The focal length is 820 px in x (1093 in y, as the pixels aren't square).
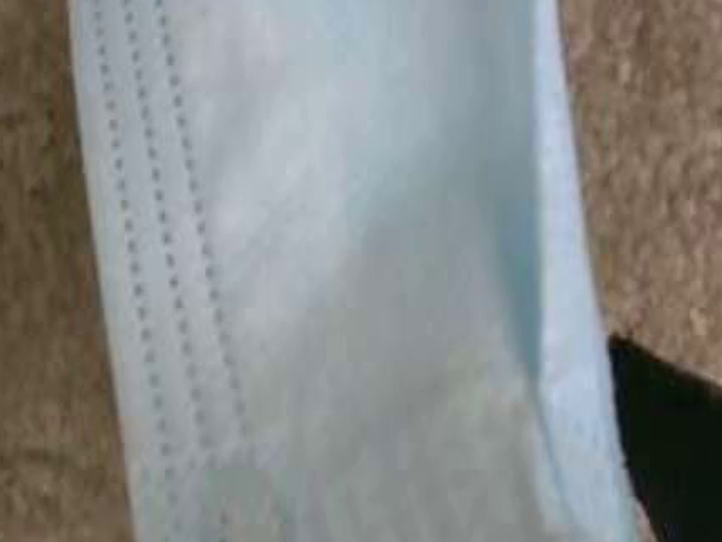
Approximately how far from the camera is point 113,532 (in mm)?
117

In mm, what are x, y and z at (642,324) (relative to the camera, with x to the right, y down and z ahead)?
(43, 7, 138)

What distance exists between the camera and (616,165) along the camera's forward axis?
0.435ft

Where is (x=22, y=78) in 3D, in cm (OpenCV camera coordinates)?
(-4.5, -2.0, 10.6)

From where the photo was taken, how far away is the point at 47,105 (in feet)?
0.35

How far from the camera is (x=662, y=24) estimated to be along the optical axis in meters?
0.13

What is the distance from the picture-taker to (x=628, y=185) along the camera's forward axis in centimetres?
13.4

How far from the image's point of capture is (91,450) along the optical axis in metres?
0.12

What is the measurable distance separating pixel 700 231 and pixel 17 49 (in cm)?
10.4

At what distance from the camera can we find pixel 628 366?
124 mm

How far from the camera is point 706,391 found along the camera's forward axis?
11.2 cm

